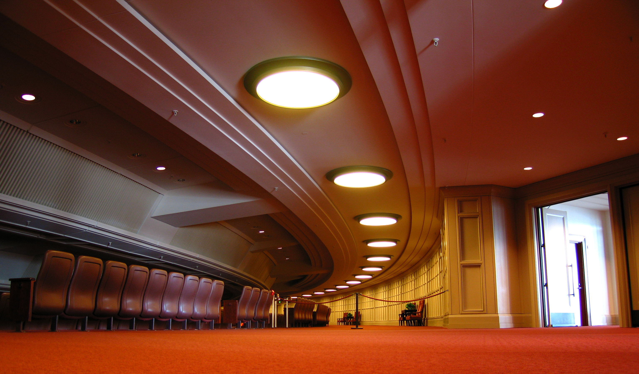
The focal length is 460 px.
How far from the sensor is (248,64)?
625 cm

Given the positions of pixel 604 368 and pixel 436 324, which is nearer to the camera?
pixel 604 368

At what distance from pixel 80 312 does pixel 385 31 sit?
18.8 ft

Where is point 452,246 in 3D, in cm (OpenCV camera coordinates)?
(329, 146, 1129)

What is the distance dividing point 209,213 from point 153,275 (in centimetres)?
456

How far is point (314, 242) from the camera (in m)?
17.7

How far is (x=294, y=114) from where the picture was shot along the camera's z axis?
25.3ft

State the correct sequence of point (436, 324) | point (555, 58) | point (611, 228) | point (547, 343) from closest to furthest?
point (547, 343) → point (555, 58) → point (611, 228) → point (436, 324)

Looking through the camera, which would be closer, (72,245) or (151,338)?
(151,338)

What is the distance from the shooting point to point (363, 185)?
34.9 feet

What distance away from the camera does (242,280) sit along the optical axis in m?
21.2

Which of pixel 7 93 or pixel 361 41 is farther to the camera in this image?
pixel 7 93

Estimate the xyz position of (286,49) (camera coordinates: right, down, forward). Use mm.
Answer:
(-430, -1788, 5922)

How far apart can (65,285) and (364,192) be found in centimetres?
765

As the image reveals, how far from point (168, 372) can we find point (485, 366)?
55.1 inches

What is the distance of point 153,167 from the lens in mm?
11133

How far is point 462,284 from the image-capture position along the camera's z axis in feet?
35.9

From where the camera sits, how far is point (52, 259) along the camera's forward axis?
19.9 feet

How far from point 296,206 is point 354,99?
5.61m

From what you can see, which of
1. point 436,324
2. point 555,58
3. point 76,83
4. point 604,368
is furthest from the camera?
point 436,324

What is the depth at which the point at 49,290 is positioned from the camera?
6129 mm

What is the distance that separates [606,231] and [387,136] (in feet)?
31.3

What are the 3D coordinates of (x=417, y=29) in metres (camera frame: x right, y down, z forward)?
(1.11, -1.78, 5.16)
